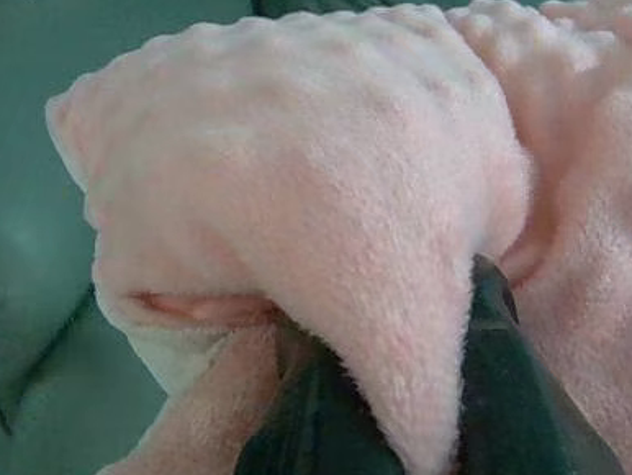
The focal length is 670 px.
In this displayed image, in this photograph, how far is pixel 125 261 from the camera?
10.2 cm

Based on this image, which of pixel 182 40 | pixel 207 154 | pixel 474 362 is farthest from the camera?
pixel 182 40

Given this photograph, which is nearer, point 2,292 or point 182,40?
point 182,40

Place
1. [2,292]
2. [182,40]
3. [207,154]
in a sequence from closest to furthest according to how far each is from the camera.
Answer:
[207,154]
[182,40]
[2,292]

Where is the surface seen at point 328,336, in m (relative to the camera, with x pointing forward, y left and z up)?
(0.067, -0.001, -0.010)

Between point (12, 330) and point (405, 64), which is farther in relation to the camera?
point (12, 330)

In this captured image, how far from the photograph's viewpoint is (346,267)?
0.221ft

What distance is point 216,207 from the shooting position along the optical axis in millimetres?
82

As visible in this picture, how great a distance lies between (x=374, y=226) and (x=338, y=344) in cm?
1.3

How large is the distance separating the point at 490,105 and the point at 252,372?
2.29 inches

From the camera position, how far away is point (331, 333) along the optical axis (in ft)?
0.219

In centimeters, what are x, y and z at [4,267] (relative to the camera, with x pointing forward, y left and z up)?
(45.0, 20.6, -2.0)

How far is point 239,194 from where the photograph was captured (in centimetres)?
7.9

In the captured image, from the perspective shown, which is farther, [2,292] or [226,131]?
[2,292]

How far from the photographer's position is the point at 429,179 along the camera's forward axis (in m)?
0.078

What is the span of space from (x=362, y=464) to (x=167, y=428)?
37 mm

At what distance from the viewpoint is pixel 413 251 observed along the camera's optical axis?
2.70 inches

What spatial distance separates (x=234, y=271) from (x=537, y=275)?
1.71 inches

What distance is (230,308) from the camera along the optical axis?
92 millimetres

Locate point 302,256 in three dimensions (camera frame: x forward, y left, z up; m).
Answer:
(0.071, 0.001, -0.002)

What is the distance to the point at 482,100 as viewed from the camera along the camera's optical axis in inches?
4.24

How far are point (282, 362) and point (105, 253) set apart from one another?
39 mm
